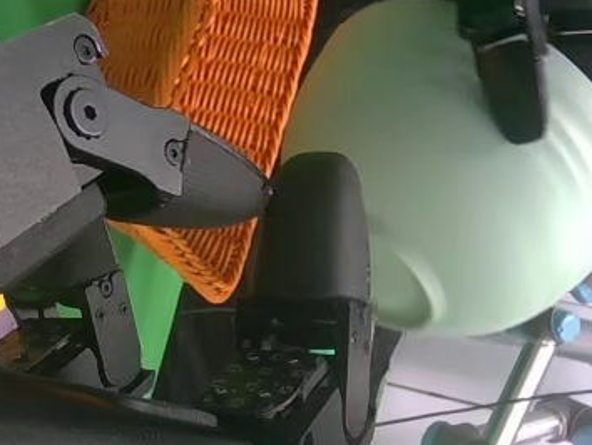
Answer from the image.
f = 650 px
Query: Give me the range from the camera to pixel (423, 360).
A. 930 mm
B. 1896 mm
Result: B
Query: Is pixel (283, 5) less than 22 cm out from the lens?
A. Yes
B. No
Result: B
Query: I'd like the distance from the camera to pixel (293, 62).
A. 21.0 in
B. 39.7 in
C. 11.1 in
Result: A
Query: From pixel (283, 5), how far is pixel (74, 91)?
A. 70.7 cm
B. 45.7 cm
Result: B
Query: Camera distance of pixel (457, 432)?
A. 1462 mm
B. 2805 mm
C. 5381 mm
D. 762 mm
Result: A
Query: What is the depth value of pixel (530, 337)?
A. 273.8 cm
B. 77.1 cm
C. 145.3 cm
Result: C
